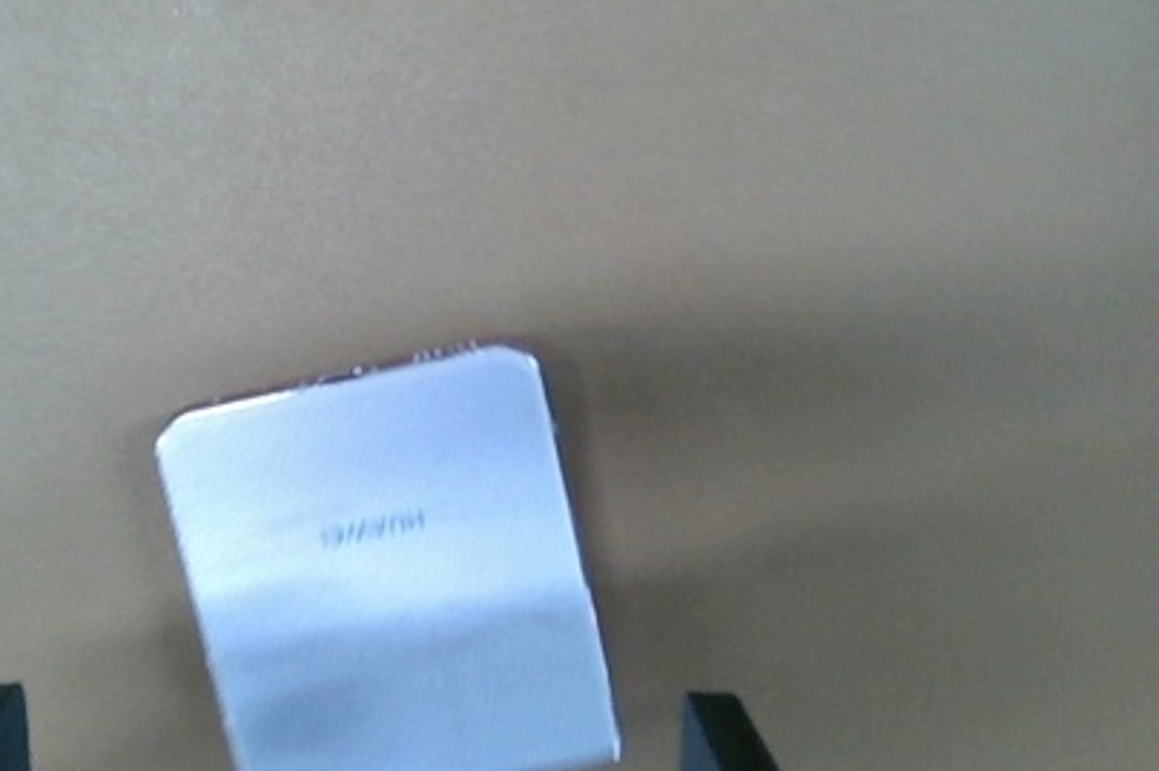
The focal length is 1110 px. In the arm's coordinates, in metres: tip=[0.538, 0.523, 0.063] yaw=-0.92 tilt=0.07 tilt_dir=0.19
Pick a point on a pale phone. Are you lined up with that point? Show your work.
Pale phone: pixel (391, 586)
Spot straight below the gripper: (371, 617)
Offset right in the image ≈ 0.003 m
Offset up in the image ≈ 0.006 m
Image right, in the arm's axes = (cos(yaw), sin(yaw)) = (cos(-0.92), sin(-0.92)) = (0.606, -0.796)
Image up, in the arm's axes = (-sin(yaw), cos(yaw)) = (0.796, 0.606)
Move = offset right · image right + offset up · image up = 0.003 · (0.606, -0.796) + 0.006 · (0.796, 0.606) = (0.007, 0.001) m
Goal = tip + move = (0.538, 0.523) + (0.007, 0.001) = (0.545, 0.524) m
Length of the move = √(0.007² + 0.001²) = 0.007 m
Lined up (within 0.02 m)? 0.007 < 0.02, so yes
